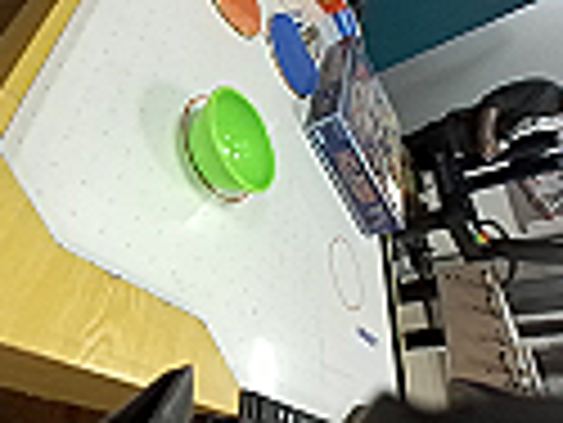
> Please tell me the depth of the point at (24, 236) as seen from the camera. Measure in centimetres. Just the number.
22.8
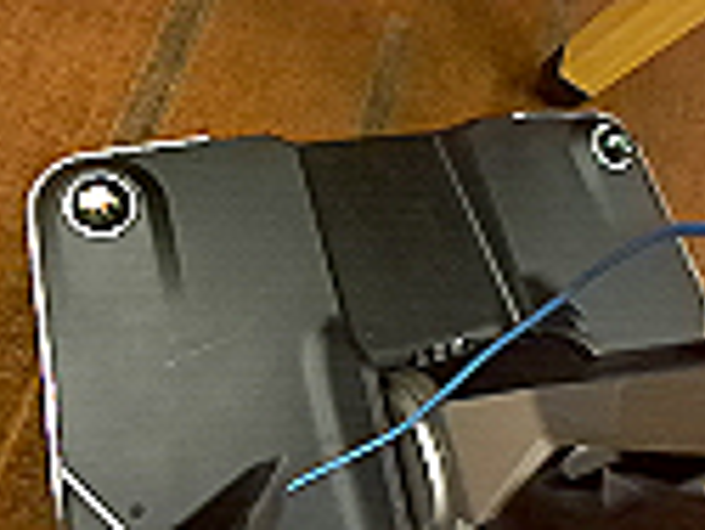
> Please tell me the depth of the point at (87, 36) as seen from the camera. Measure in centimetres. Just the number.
71.9
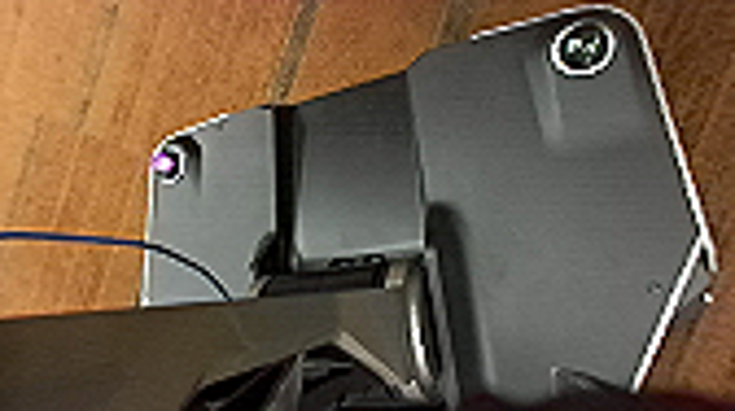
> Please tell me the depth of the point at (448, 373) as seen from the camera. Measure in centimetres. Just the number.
36.1
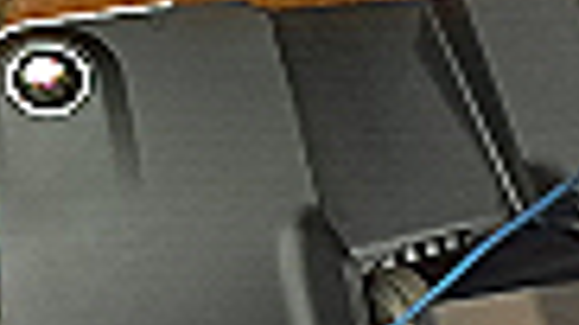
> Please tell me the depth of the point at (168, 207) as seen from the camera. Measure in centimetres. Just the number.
41.5
